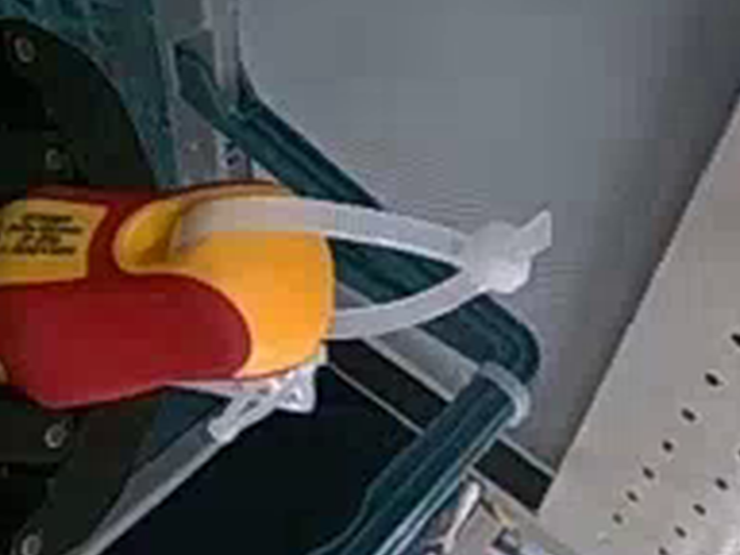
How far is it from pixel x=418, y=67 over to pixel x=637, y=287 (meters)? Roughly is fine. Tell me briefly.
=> 0.14 m or so.
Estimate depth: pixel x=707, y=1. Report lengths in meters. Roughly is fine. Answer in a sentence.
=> It's roughly 0.25 m from the lens.
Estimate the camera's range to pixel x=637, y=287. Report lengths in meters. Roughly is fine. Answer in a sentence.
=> That's 0.35 m.
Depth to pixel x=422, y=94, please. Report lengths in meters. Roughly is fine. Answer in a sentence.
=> It's 0.38 m away.
